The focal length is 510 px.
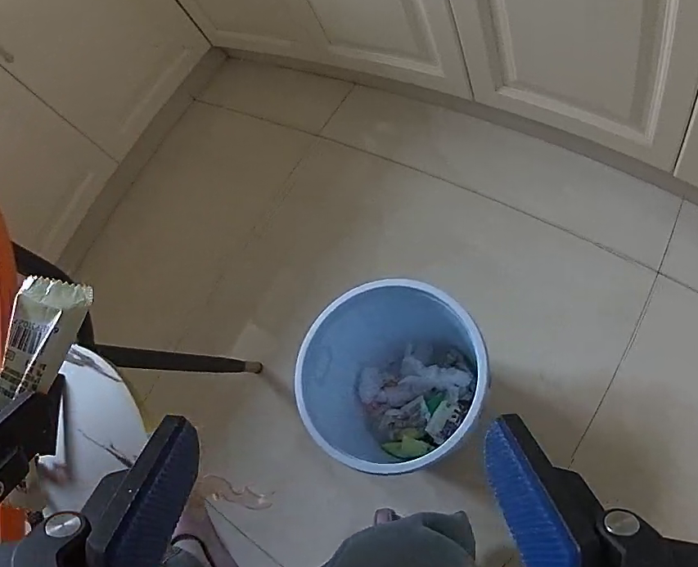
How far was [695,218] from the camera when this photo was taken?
761 mm

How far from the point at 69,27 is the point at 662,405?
4.649ft

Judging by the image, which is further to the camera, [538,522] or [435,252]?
[435,252]

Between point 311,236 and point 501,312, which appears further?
point 311,236

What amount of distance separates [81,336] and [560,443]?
2.331 feet

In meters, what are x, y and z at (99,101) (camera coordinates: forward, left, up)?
(1.088, 0.619, 0.458)

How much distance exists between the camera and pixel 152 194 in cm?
124.1

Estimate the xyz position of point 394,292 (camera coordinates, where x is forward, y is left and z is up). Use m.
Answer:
(0.658, -0.060, -0.012)

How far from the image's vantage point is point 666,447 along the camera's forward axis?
65.9 cm

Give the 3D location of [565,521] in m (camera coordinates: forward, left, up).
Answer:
(0.075, -0.038, -0.041)

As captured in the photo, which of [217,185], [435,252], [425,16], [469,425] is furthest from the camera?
[217,185]

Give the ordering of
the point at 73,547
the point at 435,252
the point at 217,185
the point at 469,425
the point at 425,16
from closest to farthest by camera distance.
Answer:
the point at 73,547 → the point at 469,425 → the point at 425,16 → the point at 435,252 → the point at 217,185

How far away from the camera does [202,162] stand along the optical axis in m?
1.218

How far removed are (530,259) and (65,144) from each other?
1081 mm

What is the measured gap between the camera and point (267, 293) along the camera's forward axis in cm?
100.6

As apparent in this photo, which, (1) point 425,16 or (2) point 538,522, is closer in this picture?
(2) point 538,522

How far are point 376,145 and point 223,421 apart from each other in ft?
2.134

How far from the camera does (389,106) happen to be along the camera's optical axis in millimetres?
1078

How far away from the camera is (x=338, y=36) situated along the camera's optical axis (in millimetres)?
960

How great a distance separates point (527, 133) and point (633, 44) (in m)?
0.387

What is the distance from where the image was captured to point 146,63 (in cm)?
114.6

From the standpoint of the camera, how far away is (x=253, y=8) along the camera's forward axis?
1005mm

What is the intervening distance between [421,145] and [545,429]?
0.609 metres
